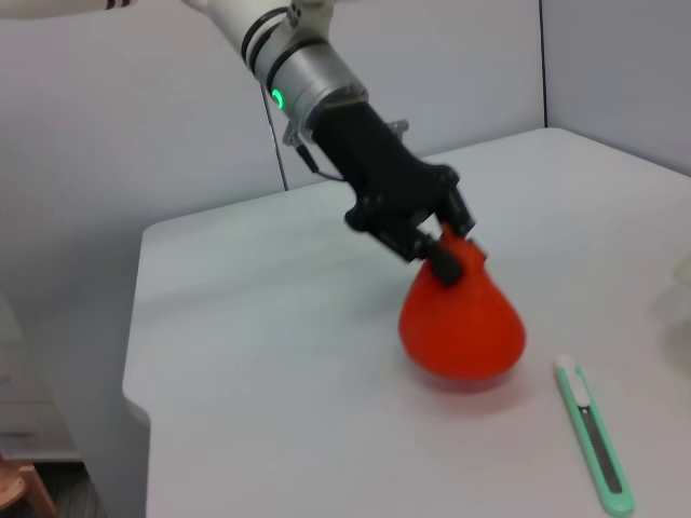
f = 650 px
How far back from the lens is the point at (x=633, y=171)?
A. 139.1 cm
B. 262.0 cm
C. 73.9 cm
C

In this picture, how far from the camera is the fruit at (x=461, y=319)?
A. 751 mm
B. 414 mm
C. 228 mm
B

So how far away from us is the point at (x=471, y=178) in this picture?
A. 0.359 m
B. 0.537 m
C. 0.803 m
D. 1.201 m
C

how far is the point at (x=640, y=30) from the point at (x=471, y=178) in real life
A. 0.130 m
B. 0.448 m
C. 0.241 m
C

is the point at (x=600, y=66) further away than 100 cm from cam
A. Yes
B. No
B

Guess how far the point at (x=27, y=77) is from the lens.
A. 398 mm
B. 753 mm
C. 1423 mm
B

